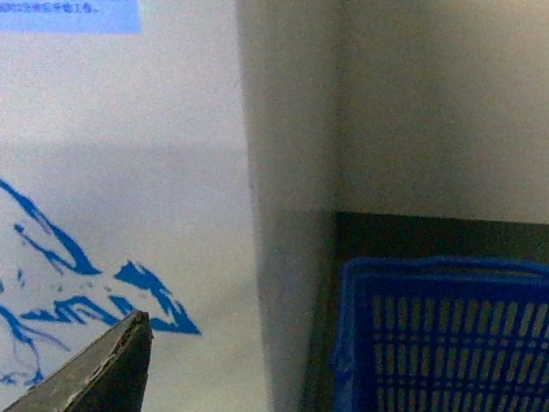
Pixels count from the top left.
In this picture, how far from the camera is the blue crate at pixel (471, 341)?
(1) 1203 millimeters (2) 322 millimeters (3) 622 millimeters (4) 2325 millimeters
3
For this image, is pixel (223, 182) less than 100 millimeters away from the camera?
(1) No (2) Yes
1
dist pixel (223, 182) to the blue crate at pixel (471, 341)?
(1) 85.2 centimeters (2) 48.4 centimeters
2
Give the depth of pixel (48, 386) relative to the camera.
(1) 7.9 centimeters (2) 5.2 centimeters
1
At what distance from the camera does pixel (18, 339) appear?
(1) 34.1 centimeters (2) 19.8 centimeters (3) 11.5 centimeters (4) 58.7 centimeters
1
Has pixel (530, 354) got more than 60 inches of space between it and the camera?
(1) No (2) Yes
1
